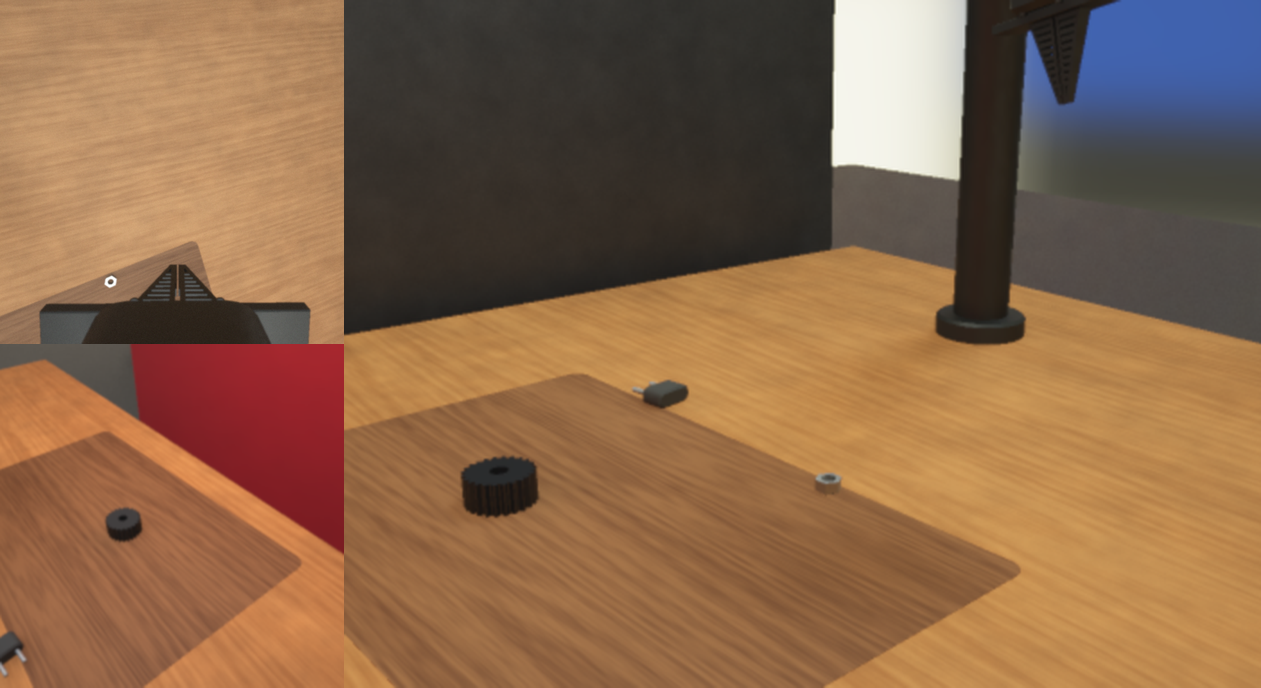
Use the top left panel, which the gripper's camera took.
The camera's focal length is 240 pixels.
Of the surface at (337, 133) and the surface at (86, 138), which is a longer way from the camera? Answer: The surface at (337, 133).
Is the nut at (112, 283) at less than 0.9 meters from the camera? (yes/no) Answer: Yes.
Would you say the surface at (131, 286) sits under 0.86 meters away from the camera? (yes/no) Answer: Yes.
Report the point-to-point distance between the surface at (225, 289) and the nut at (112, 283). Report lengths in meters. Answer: 0.206 meters.
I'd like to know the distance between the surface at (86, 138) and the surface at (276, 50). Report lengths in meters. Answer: 0.373 meters.
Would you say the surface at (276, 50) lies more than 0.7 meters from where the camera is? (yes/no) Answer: No.
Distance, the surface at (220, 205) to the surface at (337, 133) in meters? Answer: 0.288 meters.
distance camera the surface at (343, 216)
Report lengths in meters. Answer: 0.488 meters.
